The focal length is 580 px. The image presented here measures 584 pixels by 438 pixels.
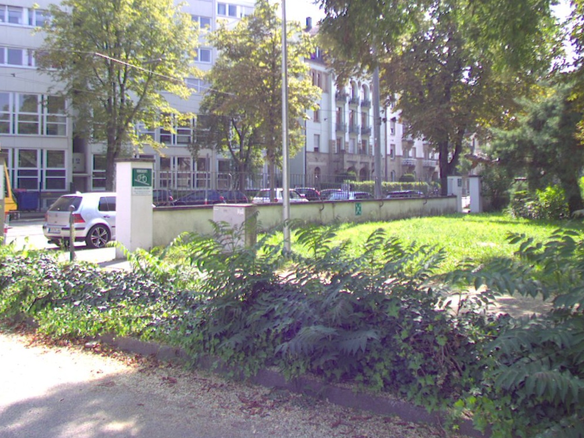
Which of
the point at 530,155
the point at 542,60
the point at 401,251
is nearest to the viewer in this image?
the point at 542,60

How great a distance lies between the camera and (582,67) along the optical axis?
10.8 meters

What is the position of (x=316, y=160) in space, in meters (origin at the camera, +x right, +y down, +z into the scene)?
(2.74, -6.41, 65.30)

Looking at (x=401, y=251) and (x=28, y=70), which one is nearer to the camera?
(x=401, y=251)

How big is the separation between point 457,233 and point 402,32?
6.30 meters

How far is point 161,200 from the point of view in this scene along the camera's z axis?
1183 cm

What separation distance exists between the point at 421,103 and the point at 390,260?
26.3 metres

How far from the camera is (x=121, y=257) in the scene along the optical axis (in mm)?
10799

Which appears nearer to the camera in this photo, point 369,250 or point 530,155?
point 369,250

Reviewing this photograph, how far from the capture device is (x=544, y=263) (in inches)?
326

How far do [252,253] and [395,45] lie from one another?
13.7ft

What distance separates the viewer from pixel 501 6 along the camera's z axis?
476cm

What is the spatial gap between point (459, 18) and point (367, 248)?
633 centimetres

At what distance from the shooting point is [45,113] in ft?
129

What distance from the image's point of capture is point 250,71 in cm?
2078

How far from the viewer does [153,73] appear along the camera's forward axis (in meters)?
34.9

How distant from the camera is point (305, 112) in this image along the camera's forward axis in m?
22.4

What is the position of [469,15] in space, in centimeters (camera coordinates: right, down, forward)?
(149, -166, 481)

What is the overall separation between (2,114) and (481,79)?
33.6 m

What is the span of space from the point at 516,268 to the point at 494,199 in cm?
2170

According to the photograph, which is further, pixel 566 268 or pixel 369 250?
pixel 369 250

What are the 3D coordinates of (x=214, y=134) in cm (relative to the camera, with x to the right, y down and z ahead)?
(-637, -676, 4726)

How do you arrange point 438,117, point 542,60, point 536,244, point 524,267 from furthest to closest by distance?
1. point 438,117
2. point 536,244
3. point 542,60
4. point 524,267
